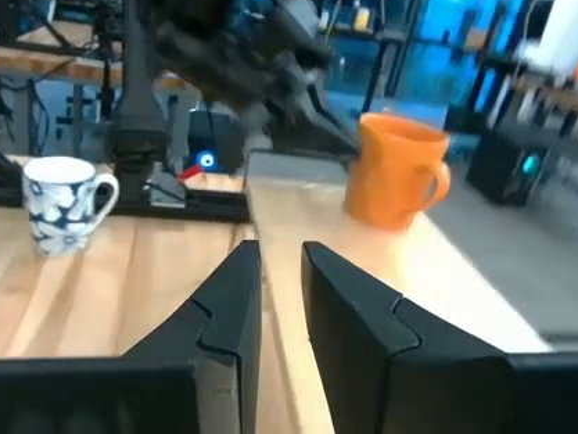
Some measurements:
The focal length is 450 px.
Q: Where should a robot be, left or right of the orange mug, to push it away from the side edge of the picture it's nearest?
A: right
Q: If the orange mug were slid straight up to the top edge of the photo, would it still be in the left half?
A: no
